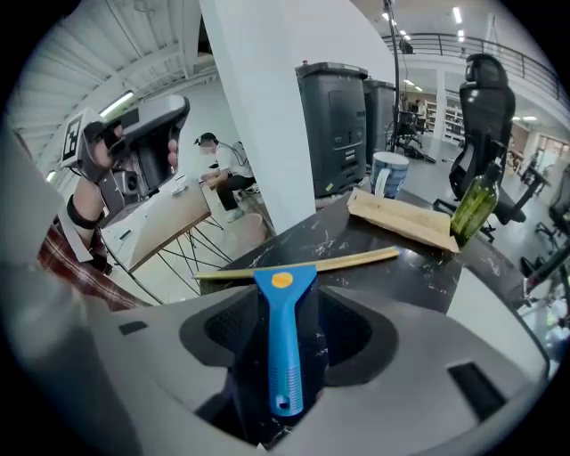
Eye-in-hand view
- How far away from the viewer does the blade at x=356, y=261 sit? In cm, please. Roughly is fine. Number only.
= 18
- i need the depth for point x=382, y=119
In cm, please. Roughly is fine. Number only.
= 99
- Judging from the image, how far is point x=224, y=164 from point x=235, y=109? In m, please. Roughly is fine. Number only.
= 1.28
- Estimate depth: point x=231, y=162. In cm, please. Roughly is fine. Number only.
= 157
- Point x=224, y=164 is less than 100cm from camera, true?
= nope
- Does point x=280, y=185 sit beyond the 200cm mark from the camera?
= nope
